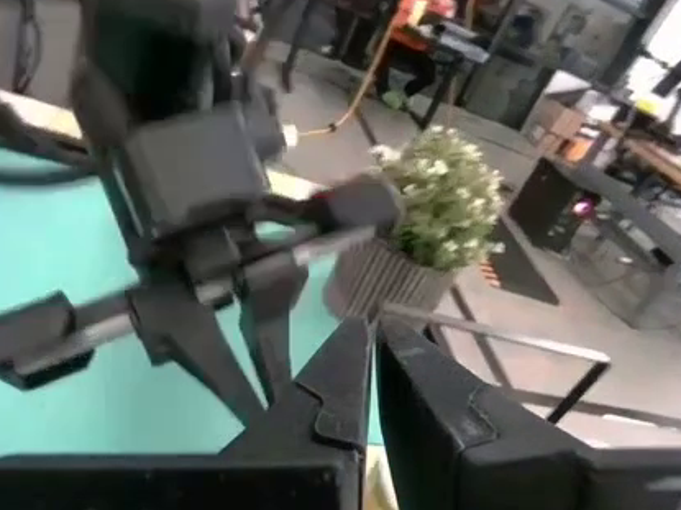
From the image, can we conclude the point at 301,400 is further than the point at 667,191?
No

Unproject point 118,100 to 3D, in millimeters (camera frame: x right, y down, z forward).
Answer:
(-92, -64, 221)

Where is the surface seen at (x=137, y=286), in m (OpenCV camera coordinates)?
(-0.085, 0.013, 0.223)

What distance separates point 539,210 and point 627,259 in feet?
1.931

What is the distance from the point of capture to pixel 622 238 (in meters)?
3.209

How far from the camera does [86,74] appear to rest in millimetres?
223

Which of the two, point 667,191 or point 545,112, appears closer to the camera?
point 667,191

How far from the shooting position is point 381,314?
0.585 metres

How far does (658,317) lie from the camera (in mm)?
2901

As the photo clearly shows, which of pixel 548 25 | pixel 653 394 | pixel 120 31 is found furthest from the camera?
pixel 548 25

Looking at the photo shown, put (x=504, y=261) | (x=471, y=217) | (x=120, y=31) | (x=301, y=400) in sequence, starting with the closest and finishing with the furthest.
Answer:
(x=301, y=400), (x=120, y=31), (x=471, y=217), (x=504, y=261)

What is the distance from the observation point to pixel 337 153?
3106 millimetres

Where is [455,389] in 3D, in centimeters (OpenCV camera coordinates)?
(1.6, 1.8, 7.4)

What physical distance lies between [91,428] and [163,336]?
228 millimetres

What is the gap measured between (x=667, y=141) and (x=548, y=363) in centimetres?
188.7

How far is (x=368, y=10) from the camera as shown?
363.8 cm

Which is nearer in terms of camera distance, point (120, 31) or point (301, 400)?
point (301, 400)

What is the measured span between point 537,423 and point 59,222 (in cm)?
60.2

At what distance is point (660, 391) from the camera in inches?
94.78

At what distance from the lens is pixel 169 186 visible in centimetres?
18.5

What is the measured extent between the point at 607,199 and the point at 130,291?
10.934ft

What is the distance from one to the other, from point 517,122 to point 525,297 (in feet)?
7.561

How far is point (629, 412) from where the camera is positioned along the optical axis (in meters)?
2.170
